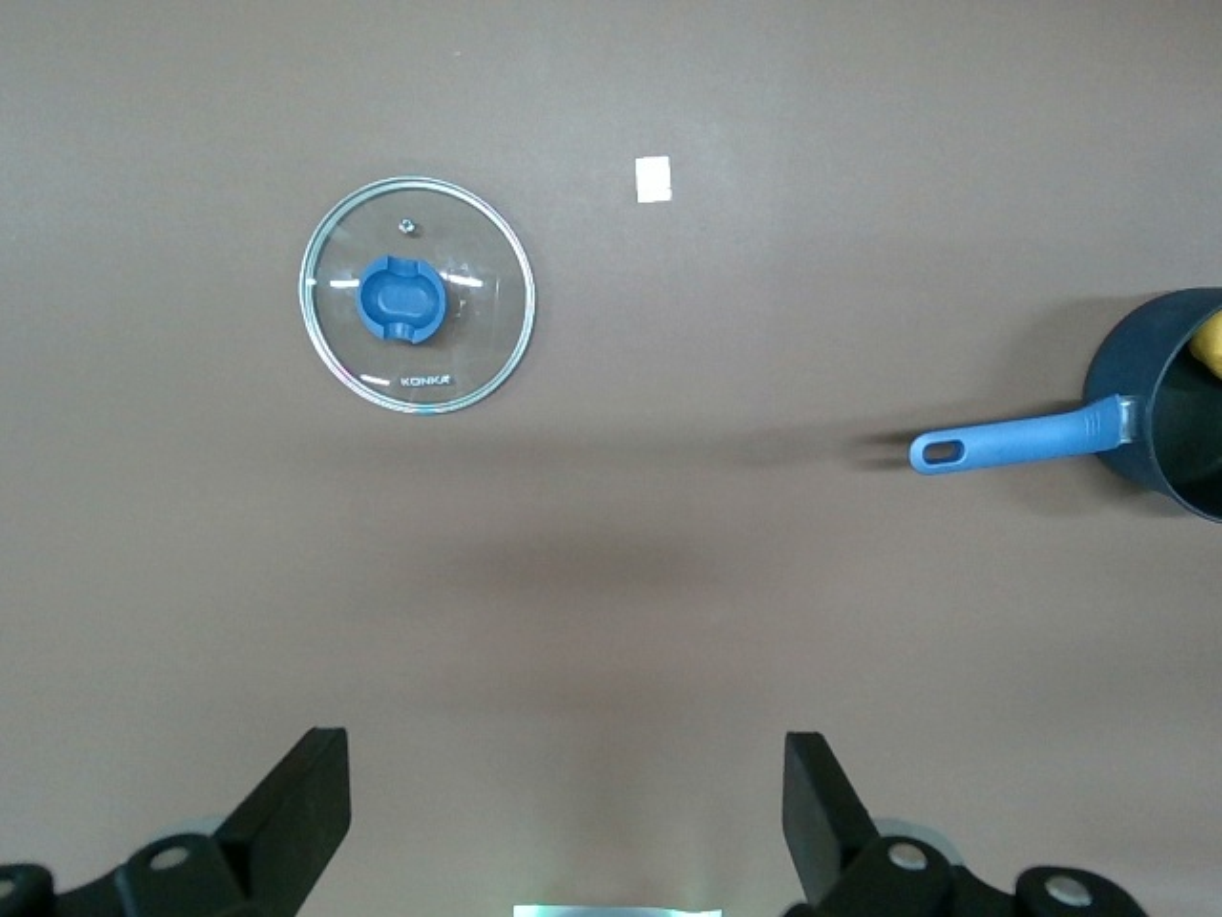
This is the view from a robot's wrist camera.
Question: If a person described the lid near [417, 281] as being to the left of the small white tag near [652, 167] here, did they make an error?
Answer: no

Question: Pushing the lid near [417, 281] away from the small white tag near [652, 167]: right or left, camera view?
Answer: left

